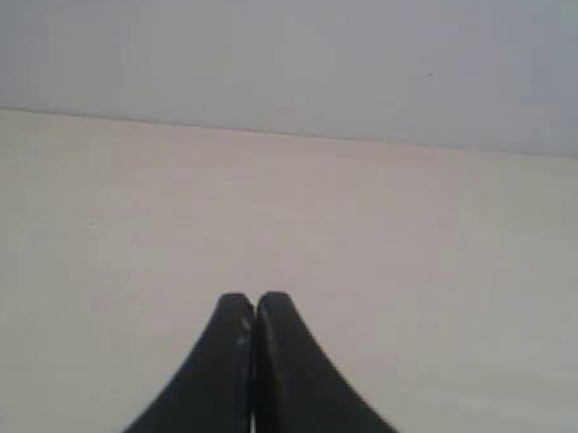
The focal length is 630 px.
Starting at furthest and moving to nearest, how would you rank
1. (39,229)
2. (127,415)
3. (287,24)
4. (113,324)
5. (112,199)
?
(287,24) > (112,199) > (39,229) > (113,324) > (127,415)

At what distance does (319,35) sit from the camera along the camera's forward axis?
620 mm

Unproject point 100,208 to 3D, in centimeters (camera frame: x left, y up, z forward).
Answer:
(16.2, 0.7, 53.7)

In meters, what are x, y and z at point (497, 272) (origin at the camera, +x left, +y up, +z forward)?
(-0.160, -0.042, 0.503)

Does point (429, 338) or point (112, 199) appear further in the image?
point (112, 199)

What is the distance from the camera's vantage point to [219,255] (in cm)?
49.2

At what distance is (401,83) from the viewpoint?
0.642 metres

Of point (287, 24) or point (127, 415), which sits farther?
point (287, 24)

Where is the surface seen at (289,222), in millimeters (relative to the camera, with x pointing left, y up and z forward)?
(0, -5, 540)

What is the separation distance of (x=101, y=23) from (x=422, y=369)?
0.463 meters

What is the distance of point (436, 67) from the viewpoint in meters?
0.628

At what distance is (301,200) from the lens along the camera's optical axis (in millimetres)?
573

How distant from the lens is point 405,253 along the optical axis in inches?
20.28

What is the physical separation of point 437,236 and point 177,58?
1.054ft

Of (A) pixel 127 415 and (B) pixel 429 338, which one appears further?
(B) pixel 429 338

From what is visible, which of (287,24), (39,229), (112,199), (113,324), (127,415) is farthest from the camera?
(287,24)

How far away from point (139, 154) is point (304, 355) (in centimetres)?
56.0

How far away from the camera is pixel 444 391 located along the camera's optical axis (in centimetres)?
39.6

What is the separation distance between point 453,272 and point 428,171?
0.545 feet

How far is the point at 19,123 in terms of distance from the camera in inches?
26.21

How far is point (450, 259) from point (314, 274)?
0.370ft

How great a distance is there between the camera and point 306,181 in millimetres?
603

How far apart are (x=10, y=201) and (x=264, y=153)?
24.9cm
